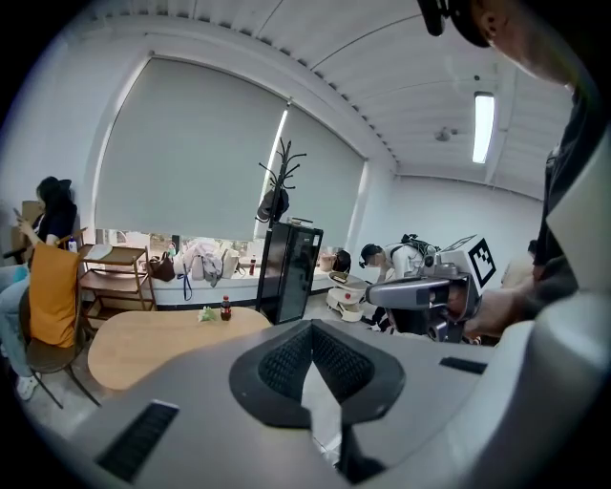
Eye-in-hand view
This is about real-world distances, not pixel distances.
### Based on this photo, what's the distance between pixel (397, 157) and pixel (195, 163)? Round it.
I'd say 337 centimetres.

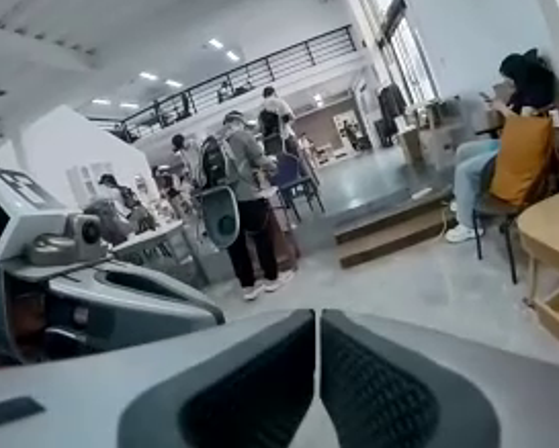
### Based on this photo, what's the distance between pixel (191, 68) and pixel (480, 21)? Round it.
I'd say 364 centimetres.

